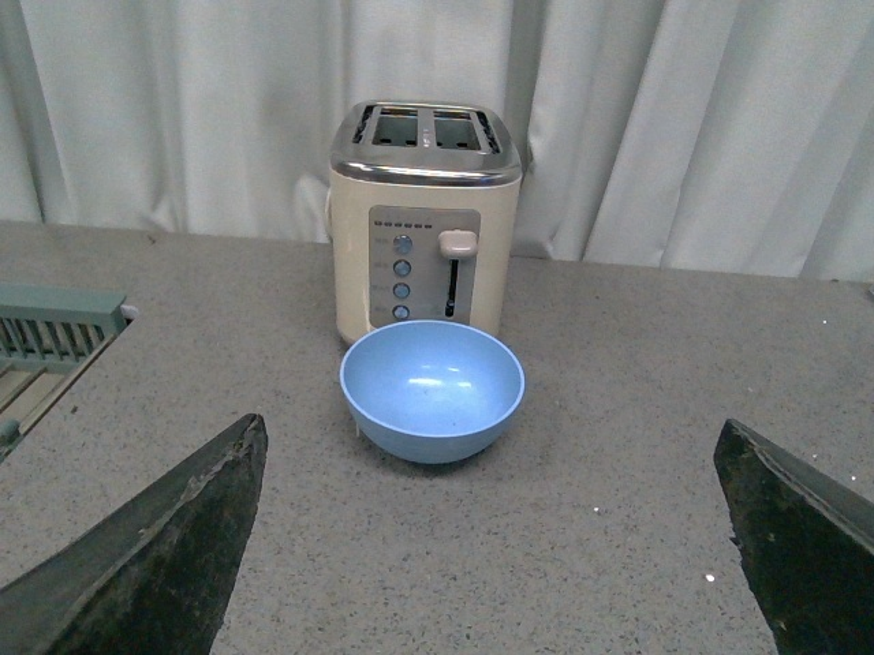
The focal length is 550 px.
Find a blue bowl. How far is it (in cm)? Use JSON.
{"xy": [432, 388], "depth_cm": 46.3}
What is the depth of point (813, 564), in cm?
7.6
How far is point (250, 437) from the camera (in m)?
0.09
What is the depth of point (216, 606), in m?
0.08
